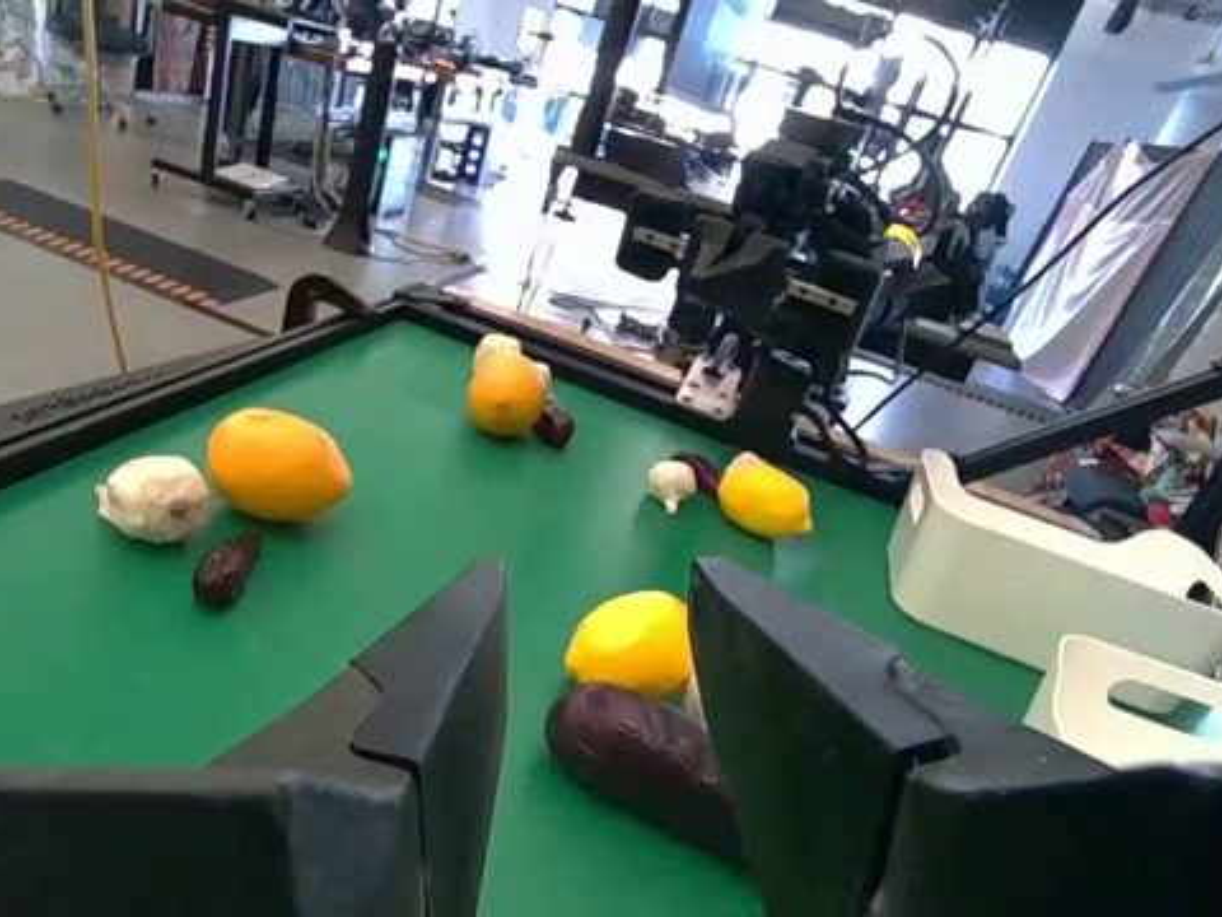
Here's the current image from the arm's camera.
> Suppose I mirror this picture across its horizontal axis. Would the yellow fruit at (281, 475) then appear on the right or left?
left
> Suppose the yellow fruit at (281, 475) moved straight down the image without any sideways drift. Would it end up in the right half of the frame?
no
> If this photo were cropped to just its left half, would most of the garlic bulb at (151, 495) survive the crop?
yes
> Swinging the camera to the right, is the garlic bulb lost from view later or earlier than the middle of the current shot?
earlier
